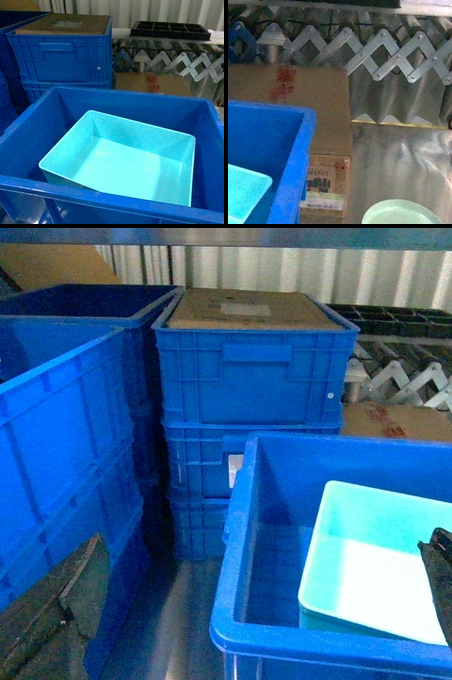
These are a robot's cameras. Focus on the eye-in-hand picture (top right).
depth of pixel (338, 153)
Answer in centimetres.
73.4 centimetres.

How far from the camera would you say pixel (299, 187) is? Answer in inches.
14.8 inches.

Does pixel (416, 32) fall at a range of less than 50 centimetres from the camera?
Nope.

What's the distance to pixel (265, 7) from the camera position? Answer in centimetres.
120.1 centimetres.

